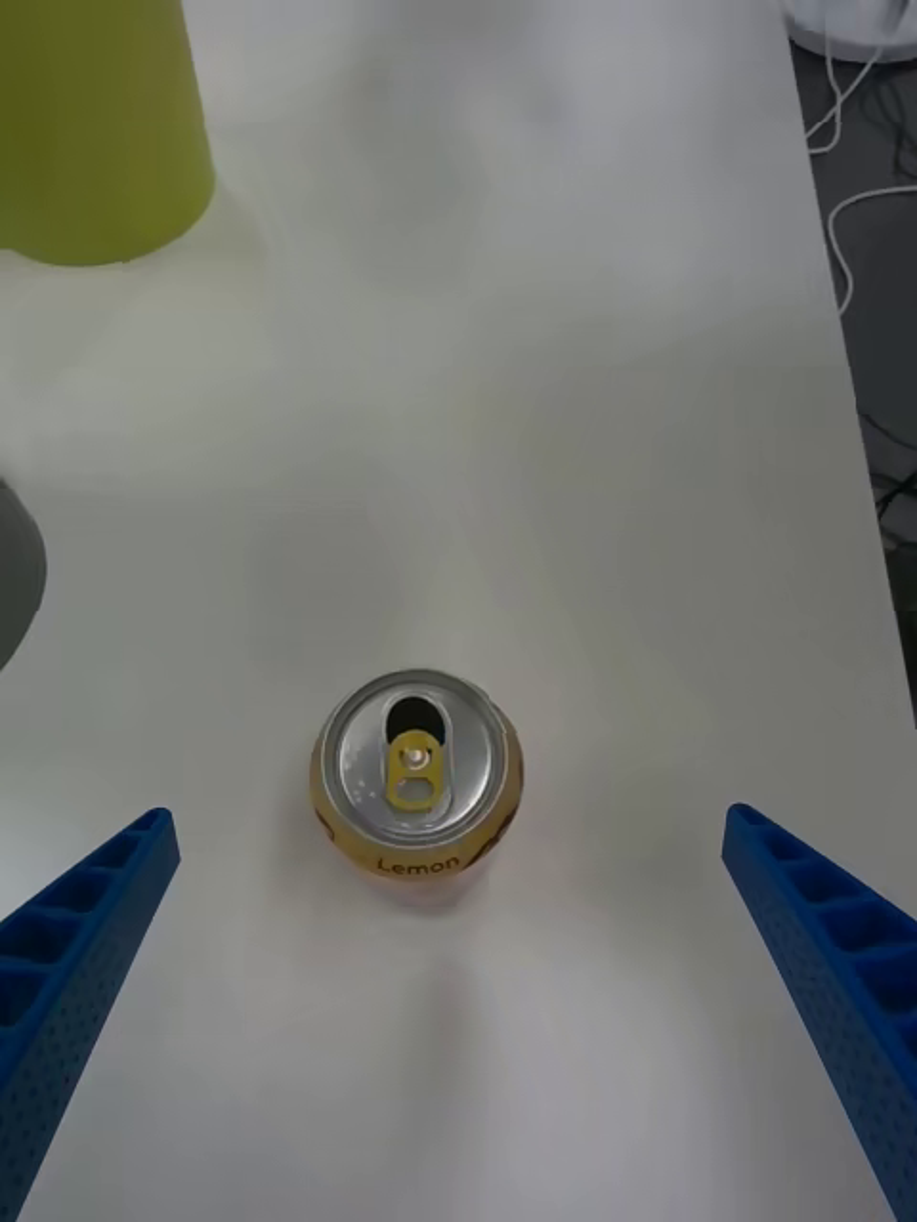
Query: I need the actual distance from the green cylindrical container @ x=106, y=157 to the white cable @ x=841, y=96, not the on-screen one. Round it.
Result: About 214 cm
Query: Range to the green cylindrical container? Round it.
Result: About 45 cm
